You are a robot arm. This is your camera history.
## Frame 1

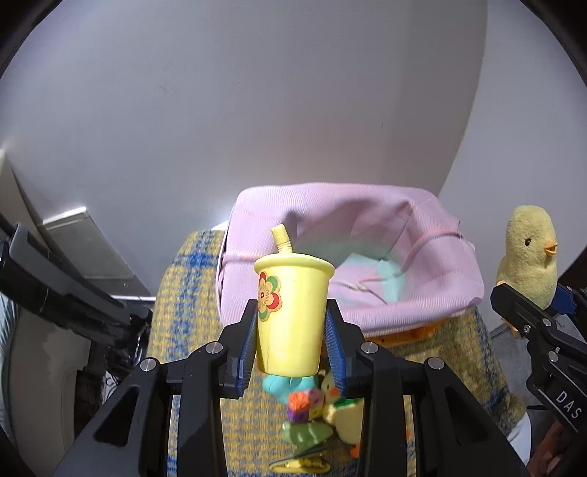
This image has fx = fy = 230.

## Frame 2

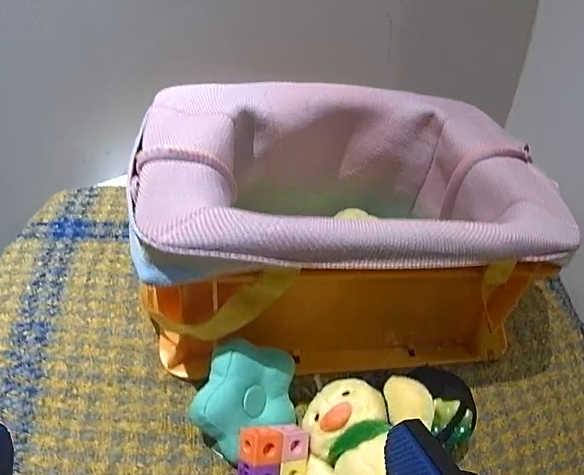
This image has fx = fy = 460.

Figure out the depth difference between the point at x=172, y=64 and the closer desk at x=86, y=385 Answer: 6.3 inches.
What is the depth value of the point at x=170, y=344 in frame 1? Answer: 11.5 inches.
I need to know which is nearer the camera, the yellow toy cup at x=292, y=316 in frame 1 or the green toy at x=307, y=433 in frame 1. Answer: The yellow toy cup.
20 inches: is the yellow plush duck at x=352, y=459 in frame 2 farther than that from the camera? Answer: No.
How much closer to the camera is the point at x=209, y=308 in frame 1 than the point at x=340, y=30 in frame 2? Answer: 5.1 inches.
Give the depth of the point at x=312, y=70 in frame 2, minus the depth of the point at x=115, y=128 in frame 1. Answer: 8.4 inches.
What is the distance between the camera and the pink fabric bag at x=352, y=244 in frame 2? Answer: 9.3 inches.
